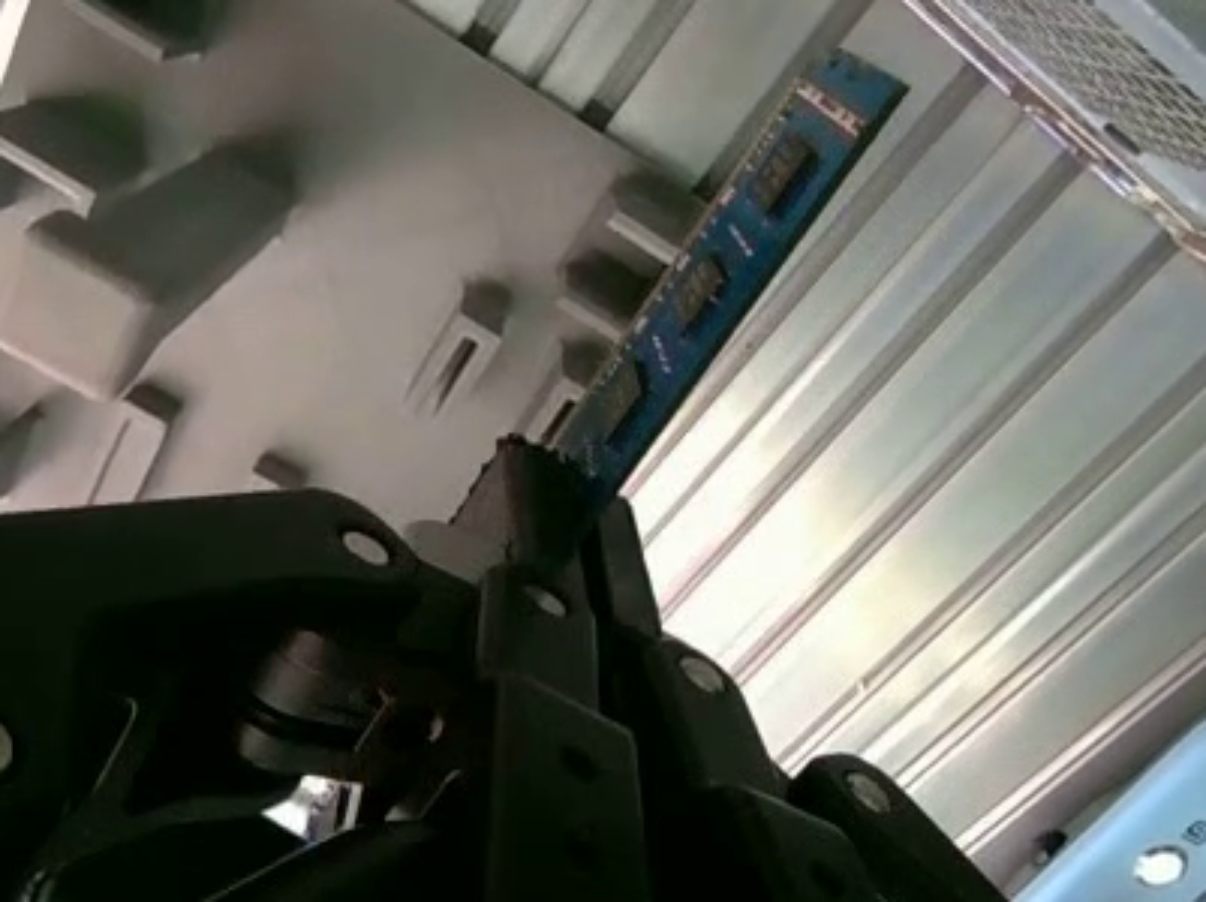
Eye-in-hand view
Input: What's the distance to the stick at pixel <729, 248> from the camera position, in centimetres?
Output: 15.1 centimetres.
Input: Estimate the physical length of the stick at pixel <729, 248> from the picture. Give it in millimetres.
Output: 60 millimetres.
